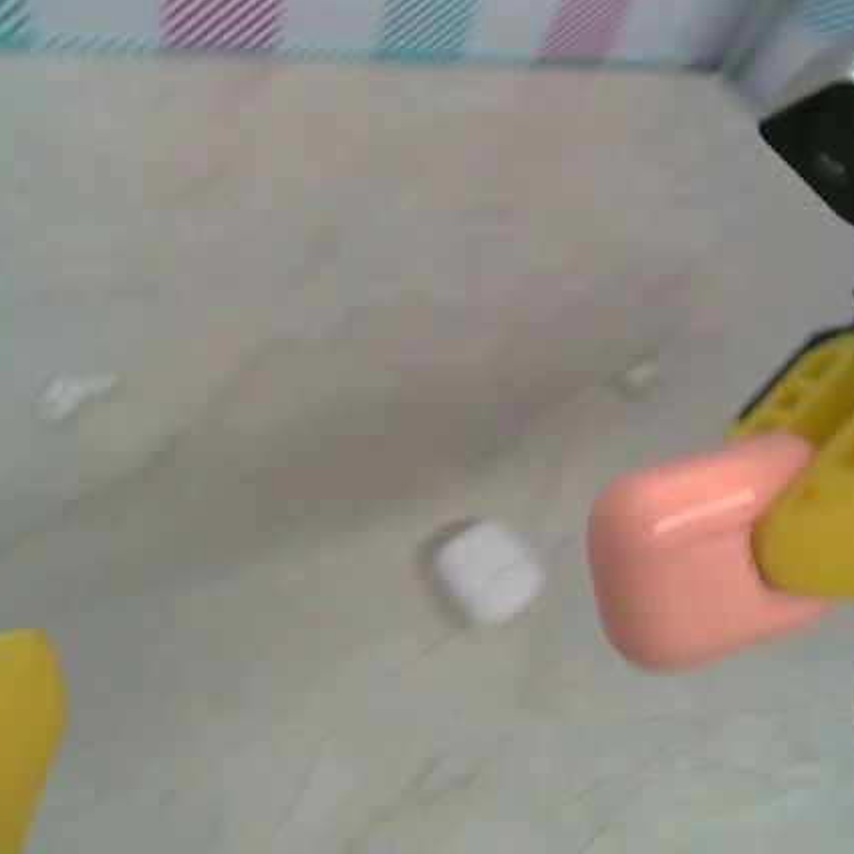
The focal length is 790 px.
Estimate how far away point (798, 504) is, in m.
0.162
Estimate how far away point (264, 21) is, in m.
0.605
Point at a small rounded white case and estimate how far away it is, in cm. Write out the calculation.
Position in the image: (486, 573)
Opposite edges: (449, 536), (523, 610)
Size in pixels = sqrt((523 - 449)^2 + (610 - 536)^2) = 105 px
Physical size ≈ 4.9 cm
Depth = focal length * physical size / size in pixels = 790 * 4.9 / 105 = 36.9 cm
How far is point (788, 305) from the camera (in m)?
0.611
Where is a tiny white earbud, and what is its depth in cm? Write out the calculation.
Position in the image: (73, 395)
Opposite edges: (38, 417), (97, 375)
Size in pixels = sqrt((97 - 38)^2 + (417 - 375)^2) = 72 px
Physical size ≈ 3.2 cm
Depth = focal length * physical size / size in pixels = 790 * 3.2 / 72 = 35.1 cm
